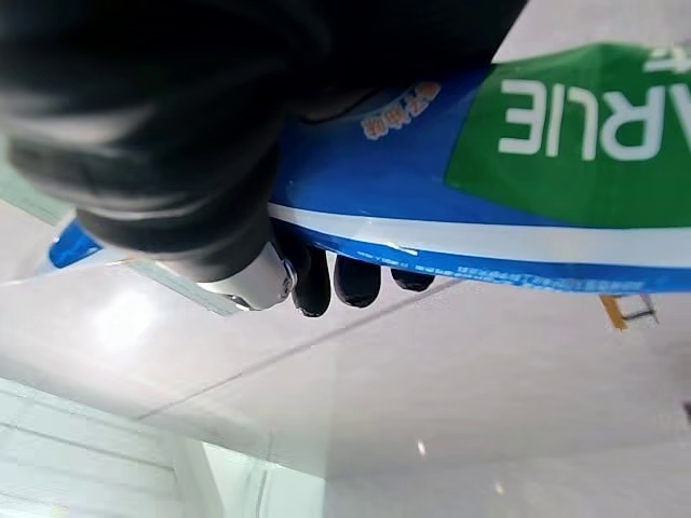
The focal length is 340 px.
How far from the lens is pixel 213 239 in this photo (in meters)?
0.072

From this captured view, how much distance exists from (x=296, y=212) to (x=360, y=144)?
28mm

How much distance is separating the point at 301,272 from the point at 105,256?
0.068 m

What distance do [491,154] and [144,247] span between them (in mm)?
71

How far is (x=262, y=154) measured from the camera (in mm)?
70

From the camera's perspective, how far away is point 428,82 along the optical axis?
7.6cm

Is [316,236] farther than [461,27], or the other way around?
[316,236]

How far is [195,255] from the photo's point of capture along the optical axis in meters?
0.074

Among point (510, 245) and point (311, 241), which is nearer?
point (510, 245)

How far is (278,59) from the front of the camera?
0.220ft

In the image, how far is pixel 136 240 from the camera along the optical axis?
0.227 feet

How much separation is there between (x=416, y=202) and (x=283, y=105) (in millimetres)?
37

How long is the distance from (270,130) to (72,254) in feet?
0.384

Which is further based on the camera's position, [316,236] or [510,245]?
[316,236]

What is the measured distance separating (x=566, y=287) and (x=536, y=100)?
0.038 m

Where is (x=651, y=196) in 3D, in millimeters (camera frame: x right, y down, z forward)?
(54, -13, 57)

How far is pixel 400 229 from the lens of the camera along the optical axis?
0.266ft

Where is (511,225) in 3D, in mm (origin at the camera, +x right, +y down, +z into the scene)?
(35, -10, 66)

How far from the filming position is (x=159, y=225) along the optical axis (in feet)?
0.226

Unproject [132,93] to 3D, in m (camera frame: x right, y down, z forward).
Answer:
(-0.028, -0.025, 0.048)

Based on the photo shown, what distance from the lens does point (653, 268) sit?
0.062 metres
